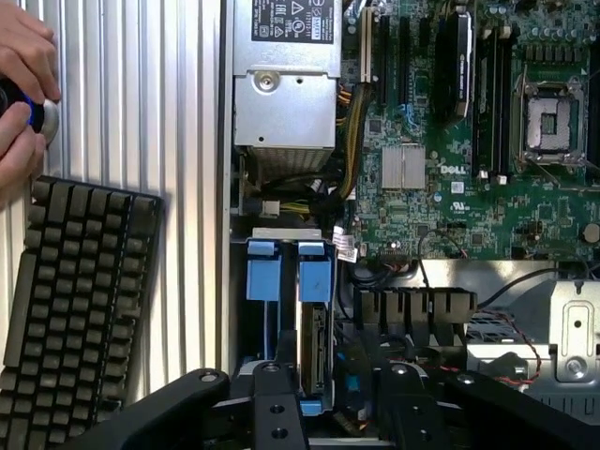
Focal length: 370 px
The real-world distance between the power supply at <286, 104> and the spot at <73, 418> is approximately 37.2 cm.
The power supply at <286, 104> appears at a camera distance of 22.8 cm.
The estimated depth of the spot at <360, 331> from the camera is 31.0 cm.
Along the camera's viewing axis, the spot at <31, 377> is 36.3 cm out.
